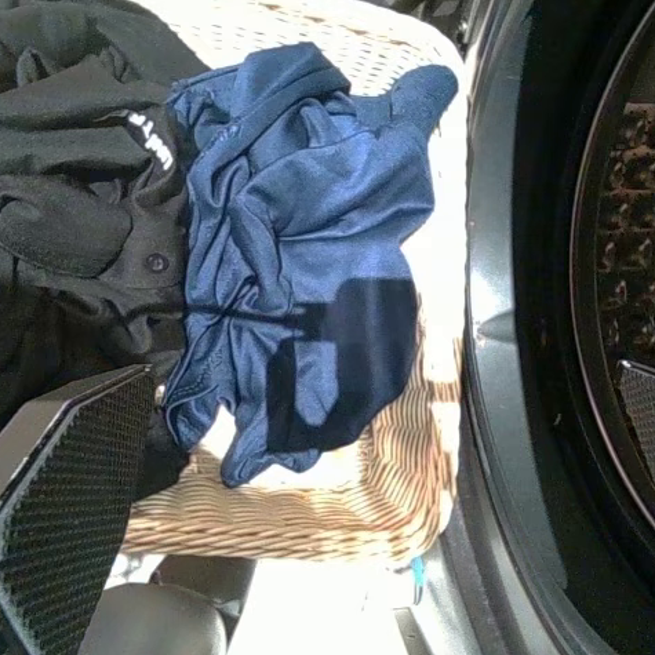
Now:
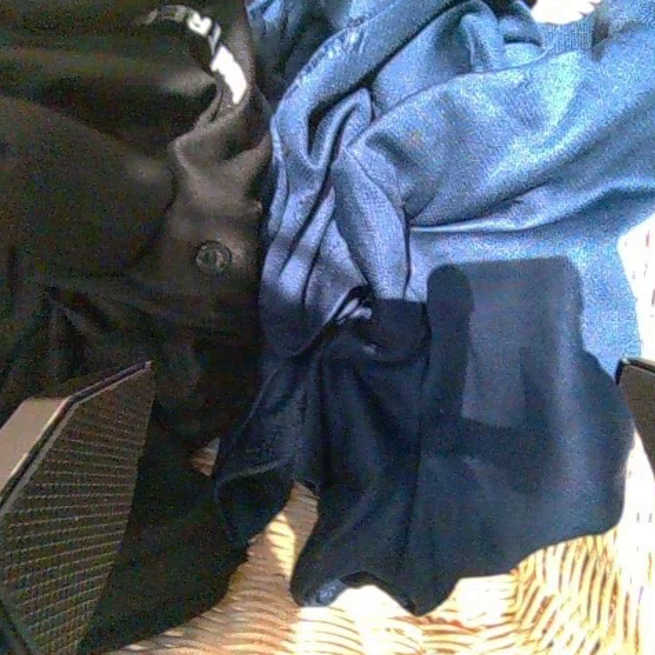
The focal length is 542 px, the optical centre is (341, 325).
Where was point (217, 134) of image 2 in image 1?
[156, 189]
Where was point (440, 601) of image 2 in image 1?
[314, 464]
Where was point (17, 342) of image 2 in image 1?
[24, 327]
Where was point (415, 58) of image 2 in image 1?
[273, 137]
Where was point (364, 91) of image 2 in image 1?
[244, 157]
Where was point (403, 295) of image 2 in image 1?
[277, 280]
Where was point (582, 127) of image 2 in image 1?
[372, 176]
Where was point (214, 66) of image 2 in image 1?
[148, 145]
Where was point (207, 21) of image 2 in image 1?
[142, 117]
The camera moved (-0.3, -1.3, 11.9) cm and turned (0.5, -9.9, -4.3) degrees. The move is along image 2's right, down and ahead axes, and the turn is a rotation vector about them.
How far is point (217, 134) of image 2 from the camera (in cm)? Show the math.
Match in image 1: (156, 189)
Lens distortion: small
With the camera's turn undone = (156, 189) rotated by (-0.5, 9.9, 4.3) degrees = (266, 190)
Shift in y = 190 − 134 = 56 px
Pixels from centre = 190 − 325 = -135 px
Depth = (focal length × move down − pixels from centre × move ahead) / shift = (542 × (-1.3) − (-135) × 11.9) / 56 = (-704.6 − (-1606.5)) / 56 = 901.9 / 56 = 16.1 cm
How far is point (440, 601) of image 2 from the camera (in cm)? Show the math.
Match in image 1: (314, 464)
Lens distortion: small
With the camera's turn undone = (314, 464) rotated by (-0.5, 9.9, 4.3) degrees = (397, 471)
Shift in y = 471 − 601 = -130 px
Pixels from centre = 471 − 325 = 146 px
Depth = (focal length × move down − pixels from centre × move ahead) / shift = (542 × (-1.3) − 146 × 11.9) / (-130) = (-704.6 − 1737.4) / (-130) = -2442 / (-130) = 18.8 cm
